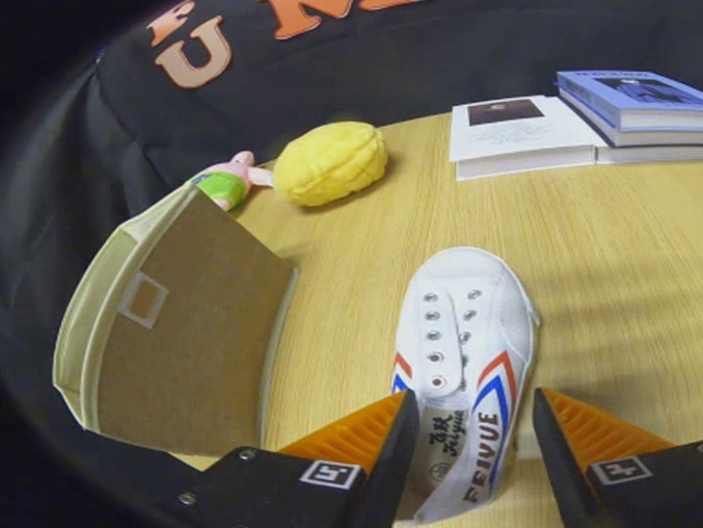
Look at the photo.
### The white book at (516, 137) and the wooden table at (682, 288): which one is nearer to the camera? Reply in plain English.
It's the wooden table.

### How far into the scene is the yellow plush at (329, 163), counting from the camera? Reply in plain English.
Roughly 15.0 inches from the viewpoint.

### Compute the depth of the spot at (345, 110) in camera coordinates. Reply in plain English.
Maybe 28.3 inches.

